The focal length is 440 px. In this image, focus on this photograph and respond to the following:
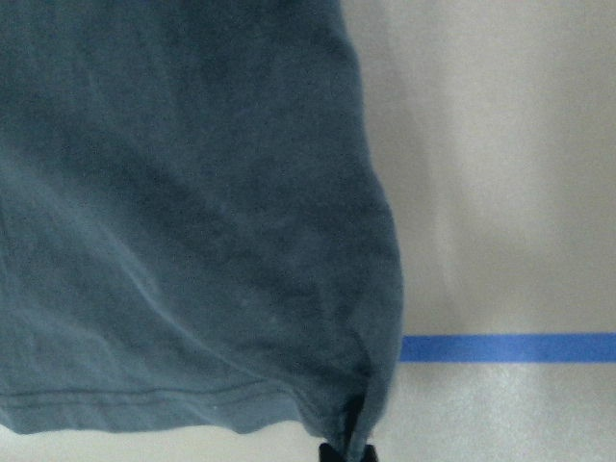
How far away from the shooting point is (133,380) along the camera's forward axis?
0.18 metres

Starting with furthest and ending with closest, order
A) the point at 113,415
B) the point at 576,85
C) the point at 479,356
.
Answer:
the point at 113,415
the point at 479,356
the point at 576,85

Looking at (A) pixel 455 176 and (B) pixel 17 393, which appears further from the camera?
(B) pixel 17 393

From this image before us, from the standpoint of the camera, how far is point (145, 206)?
0.15 m

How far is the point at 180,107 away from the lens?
0.15 meters

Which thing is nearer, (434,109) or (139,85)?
(434,109)

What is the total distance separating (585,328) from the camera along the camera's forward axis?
0.13 metres

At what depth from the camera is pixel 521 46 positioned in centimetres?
11.7

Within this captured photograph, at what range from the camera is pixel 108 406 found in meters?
0.19

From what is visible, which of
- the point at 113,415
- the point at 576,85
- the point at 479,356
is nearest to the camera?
the point at 576,85

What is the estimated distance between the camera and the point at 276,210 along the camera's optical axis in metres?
0.14

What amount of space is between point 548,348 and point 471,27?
0.316ft

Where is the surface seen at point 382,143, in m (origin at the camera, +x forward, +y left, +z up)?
(0.133, -0.022, 0.026)

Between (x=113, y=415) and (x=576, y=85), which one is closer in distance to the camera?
(x=576, y=85)

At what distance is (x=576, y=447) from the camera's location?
0.14 meters

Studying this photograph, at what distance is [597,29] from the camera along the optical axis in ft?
0.36

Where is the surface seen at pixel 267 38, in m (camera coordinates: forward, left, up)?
(0.132, 0.012, 0.057)

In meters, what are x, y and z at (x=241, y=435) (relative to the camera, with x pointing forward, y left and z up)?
(0.178, 0.027, -0.082)

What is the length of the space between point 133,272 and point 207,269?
1.24 inches

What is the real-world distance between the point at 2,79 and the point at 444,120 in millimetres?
155

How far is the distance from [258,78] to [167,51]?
0.108 feet

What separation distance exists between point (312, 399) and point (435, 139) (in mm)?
90

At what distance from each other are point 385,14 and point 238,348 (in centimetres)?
11.3
